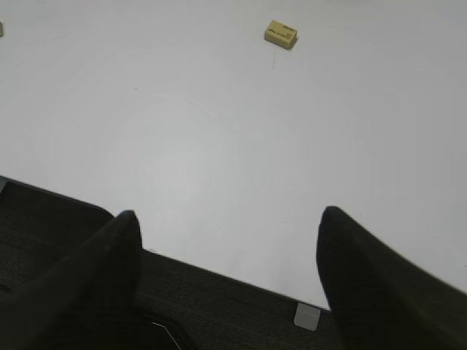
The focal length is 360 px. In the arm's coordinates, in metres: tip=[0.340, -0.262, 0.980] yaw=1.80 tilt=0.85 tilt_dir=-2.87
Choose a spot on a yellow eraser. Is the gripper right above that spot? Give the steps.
Yellow eraser: at (282, 36)
Going straight down, the gripper lands at: (239, 287)
Offset right in the picture ~ 0.052 m
Offset up in the picture ~ 0.260 m
Picture right, in the arm's axes = (cos(yaw), sin(yaw)) = (cos(1.80), sin(1.80)) = (-0.227, 0.974)
Picture up, in the arm's axes = (-sin(yaw), cos(yaw)) = (-0.974, -0.227)
Move = offset right * picture right + offset up * picture up = 0.052 * (-0.227, 0.974) + 0.260 * (-0.974, -0.227) = (-0.265, -0.008) m
Target = tip + move = (0.340, -0.262) + (-0.265, -0.008) = (0.075, -0.270) m
Distance to move = sqrt((-0.265)**2 + (-0.008)**2) = 0.265 m
Lined up (within 0.02 m)? 0.265 >= 0.02, so no
